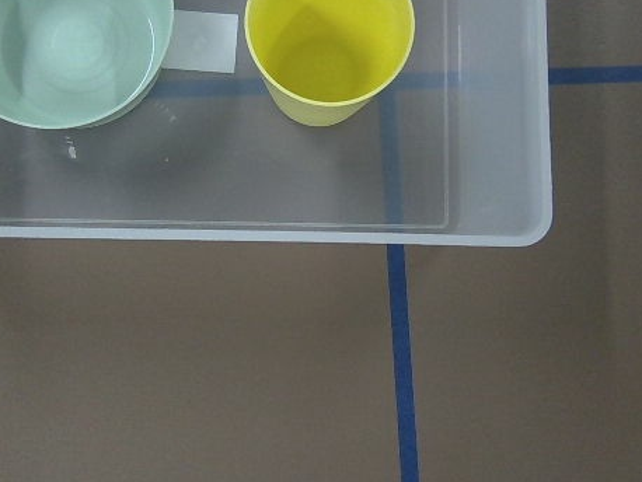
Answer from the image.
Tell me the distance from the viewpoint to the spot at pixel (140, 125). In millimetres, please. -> The spot at pixel (140, 125) is at a depth of 366 millimetres.
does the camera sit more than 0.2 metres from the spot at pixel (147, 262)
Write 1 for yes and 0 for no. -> 1
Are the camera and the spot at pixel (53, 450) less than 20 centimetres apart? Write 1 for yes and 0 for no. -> 0
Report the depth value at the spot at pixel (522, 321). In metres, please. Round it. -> Measured from the camera, the spot at pixel (522, 321) is 0.37 metres away.
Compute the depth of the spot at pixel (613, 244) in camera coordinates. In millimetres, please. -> The camera is separated from the spot at pixel (613, 244) by 382 millimetres.
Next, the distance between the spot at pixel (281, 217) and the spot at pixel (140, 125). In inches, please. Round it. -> The distance separating the spot at pixel (281, 217) and the spot at pixel (140, 125) is roughly 4 inches.
